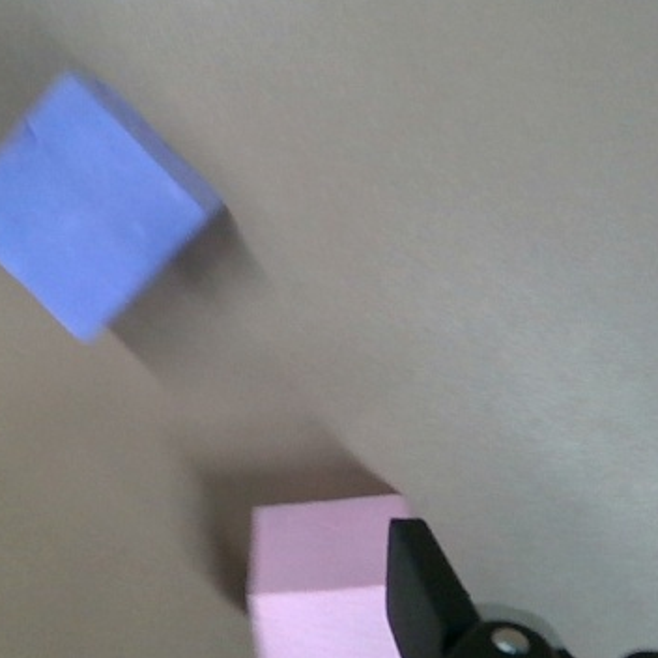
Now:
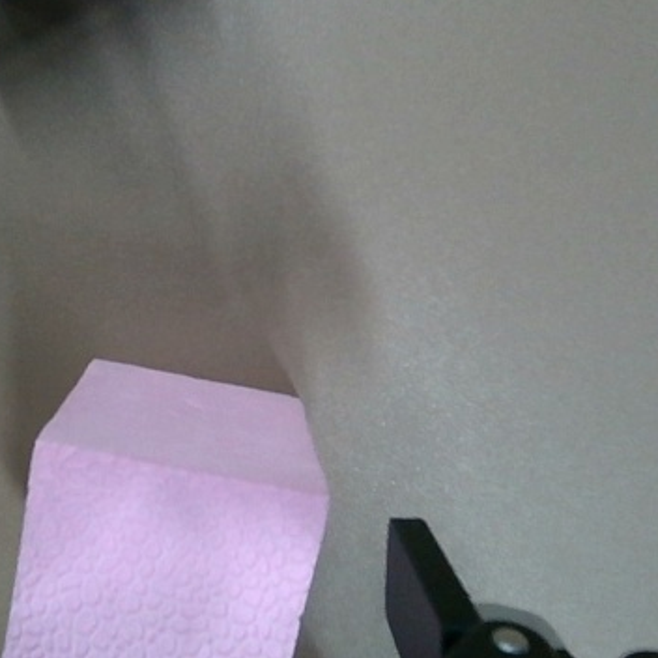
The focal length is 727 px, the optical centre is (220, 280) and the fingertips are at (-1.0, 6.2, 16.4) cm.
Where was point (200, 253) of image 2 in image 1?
[299, 412]
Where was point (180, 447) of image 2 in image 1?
[334, 570]
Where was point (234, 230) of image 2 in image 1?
[315, 390]
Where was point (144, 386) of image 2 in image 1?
[295, 522]
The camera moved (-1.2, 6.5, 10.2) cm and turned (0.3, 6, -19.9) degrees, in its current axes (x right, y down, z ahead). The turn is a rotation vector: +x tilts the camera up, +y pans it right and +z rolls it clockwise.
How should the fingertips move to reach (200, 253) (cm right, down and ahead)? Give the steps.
Match in image 1: (299, 412)
Lens distortion: small
Without the rotation = (299, 412) rotated by (-0.3, -6, 19.9) degrees = (174, 421)
Shift in y = 421 - 253 = 168 px
Pixels from centre = 421 - 280 = 141 px
Depth = (focal length × move down - pixels from centre × move ahead) / shift = (727 × 6.5 - 141 × 10.2) / 168 = (4725.5 - 1438.2) / 168 = 3287.3 / 168 = 19.6 cm
Right of the camera = (x - centre x) × depth / focal length = (200 - 220) × 19.6 / 727 = -0.5 cm
Down from the camera = (y - centre y) × depth / focal length = (253 - 280) × 19.6 / 727 = -0.7 cm
Offset = (right, down, depth) - fingertips = (-0.5, -0.7, 19.6) - (-1.0, 6.2, 16.4) = (0.5, -6.9, 3.2) cm
Would the fingertips close on that exact spot? no
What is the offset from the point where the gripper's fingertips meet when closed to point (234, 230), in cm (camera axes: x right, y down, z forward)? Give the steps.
Match in image 1: (315, 390)
Lens distortion: small
Without the rotation = (315, 390) rotated by (-0.3, -6, 19.9) degrees = (196, 406)
Shift in y = 406 - 230 = 176 px
Pixels from centre = 406 - 280 = 126 px
Depth = (focal length × move down - pixels from centre × move ahead) / shift = (727 × 6.5 - 126 × 10.2) / 176 = (4725.5 - 1285.2) / 176 = 3440.3 / 176 = 19.5 cm
Right of the camera = (x - centre x) × depth / focal length = (234 - 220) × 19.5 / 727 = 0.4 cm
Down from the camera = (y - centre y) × depth / focal length = (230 - 280) × 19.5 / 727 = -1.3 cm
Offset = (right, down, depth) - fingertips = (0.4, -1.3, 19.5) - (-1.0, 6.2, 16.4) = (1.4, -7.5, 3.1) cm
Would the fingertips close on that exact spot? no
